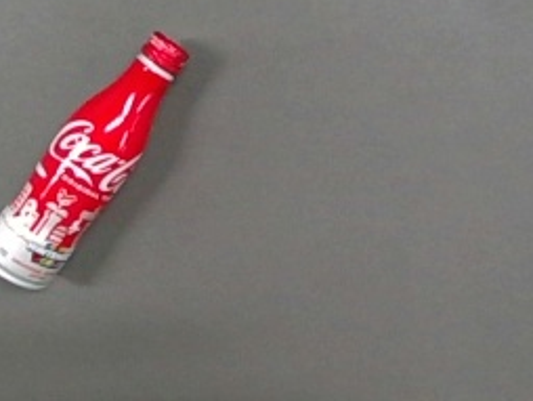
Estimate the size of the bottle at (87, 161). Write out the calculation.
True size ≈ 19.6 cm
Endpoints: (3, 277), (175, 42)
Apparent size = sqrt((175 - 3)^2 + (277 - 42)^2) = 291 px
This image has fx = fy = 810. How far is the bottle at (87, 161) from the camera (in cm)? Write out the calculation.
Distance from the camera = focal length * true size / apparent size = 810 * 19.6 / 291 = 54.6 cm
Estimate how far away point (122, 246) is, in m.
0.570
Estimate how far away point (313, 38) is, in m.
0.549
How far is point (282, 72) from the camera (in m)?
0.552
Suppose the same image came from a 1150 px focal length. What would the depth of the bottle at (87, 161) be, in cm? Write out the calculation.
Distance from the camera = focal length * true size / apparent size = 1150 * 19.6 / 291 = 77.5 cm
